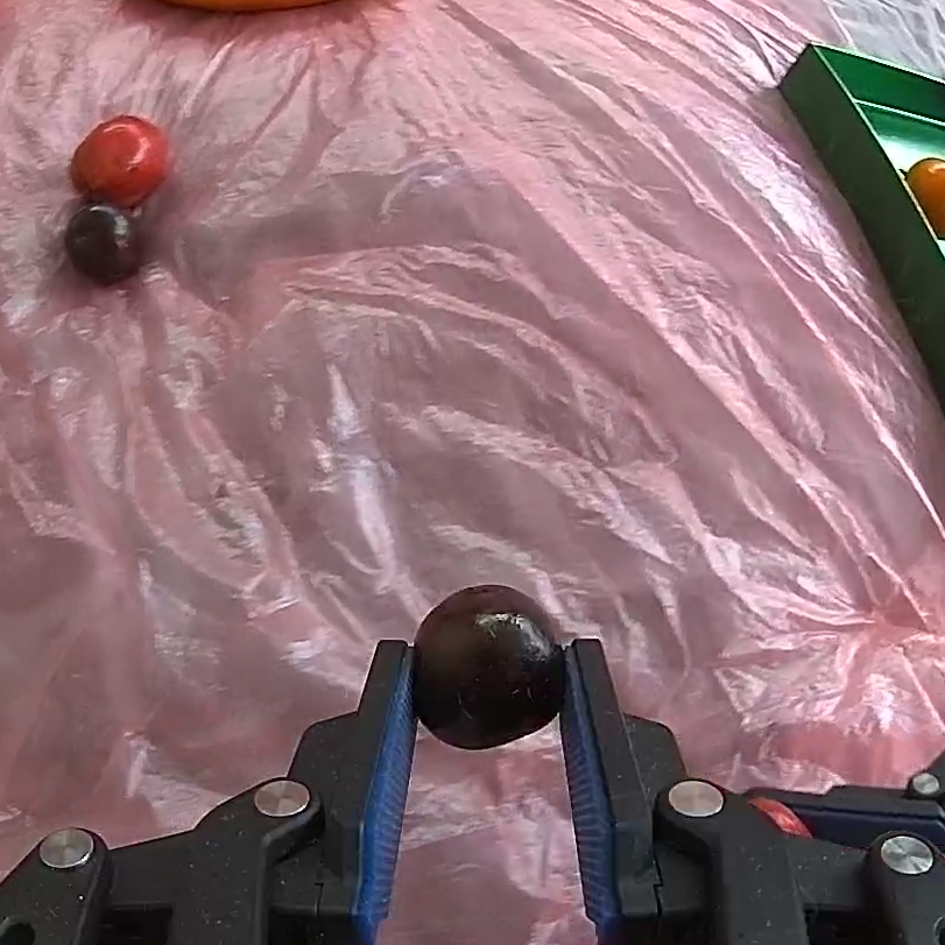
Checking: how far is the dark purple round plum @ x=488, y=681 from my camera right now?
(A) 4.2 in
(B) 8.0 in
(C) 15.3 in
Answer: (A)
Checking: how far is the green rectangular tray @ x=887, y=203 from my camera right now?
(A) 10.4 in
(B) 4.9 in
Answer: (A)
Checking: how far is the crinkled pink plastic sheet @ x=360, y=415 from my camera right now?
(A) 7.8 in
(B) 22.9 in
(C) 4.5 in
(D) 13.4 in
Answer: (A)
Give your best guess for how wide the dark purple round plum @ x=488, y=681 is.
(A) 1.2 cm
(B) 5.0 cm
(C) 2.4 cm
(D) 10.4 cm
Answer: (C)
